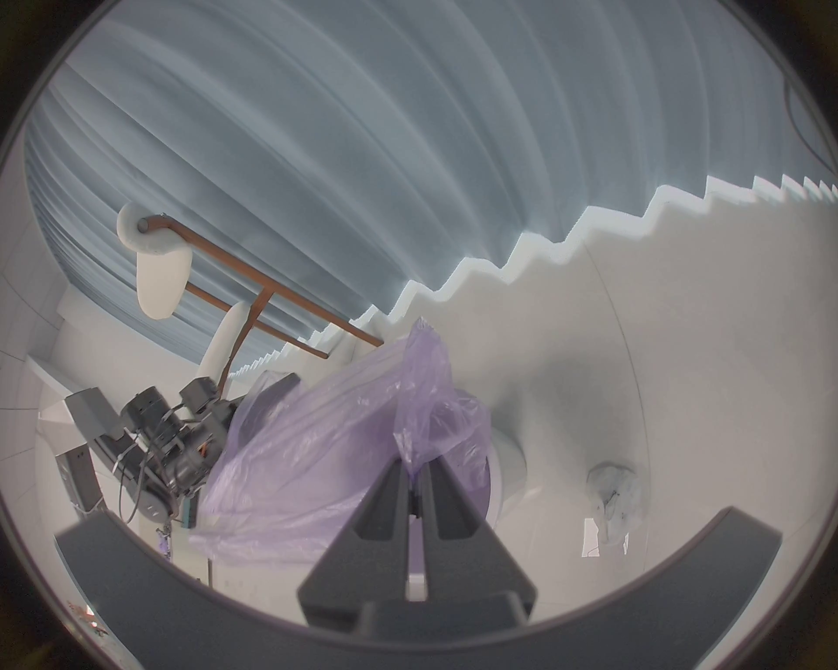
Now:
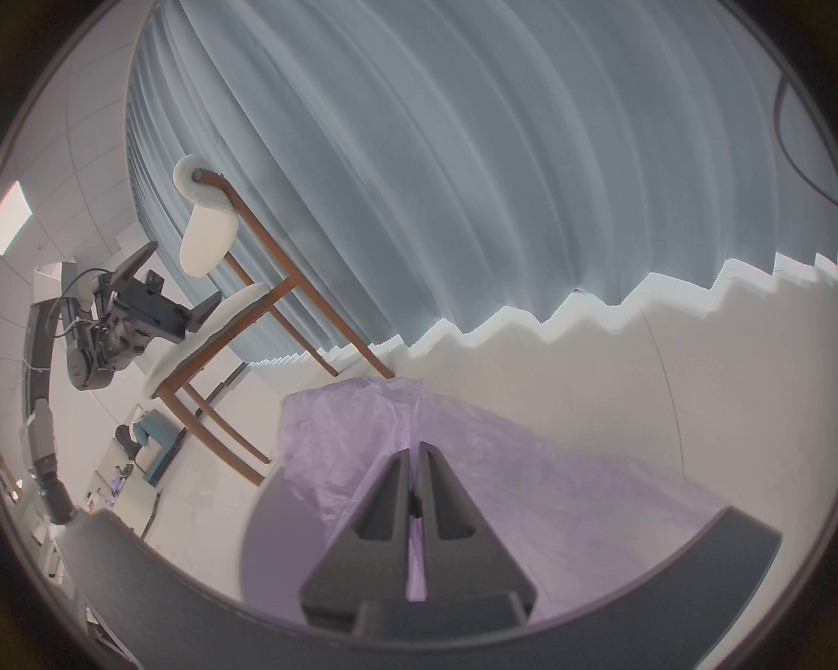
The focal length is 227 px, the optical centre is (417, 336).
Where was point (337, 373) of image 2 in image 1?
[327, 355]
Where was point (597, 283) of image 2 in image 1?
[542, 225]
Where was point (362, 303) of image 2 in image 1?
[332, 286]
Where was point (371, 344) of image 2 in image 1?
[350, 320]
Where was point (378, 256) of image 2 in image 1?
[338, 242]
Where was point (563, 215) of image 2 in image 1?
[503, 174]
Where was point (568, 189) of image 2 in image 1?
[506, 151]
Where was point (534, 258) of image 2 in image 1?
[484, 216]
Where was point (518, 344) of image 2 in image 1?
[483, 290]
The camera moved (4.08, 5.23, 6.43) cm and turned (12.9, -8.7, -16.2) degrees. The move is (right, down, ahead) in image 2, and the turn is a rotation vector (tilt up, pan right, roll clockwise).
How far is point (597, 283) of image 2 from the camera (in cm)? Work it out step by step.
Same point in image 1: (542, 225)
Lens distortion: too large to triangulate
Estimated depth ≈ 39.3 cm
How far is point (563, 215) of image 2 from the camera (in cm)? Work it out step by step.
Same point in image 1: (503, 174)
Lens distortion: too large to triangulate
Estimated depth ≈ 34.8 cm
